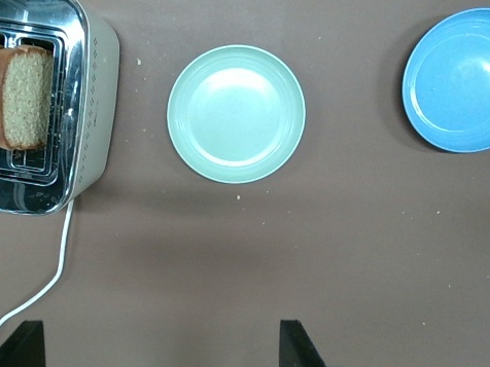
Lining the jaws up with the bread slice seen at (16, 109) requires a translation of six inches left and four inches up.
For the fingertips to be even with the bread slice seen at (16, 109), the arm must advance ten inches.
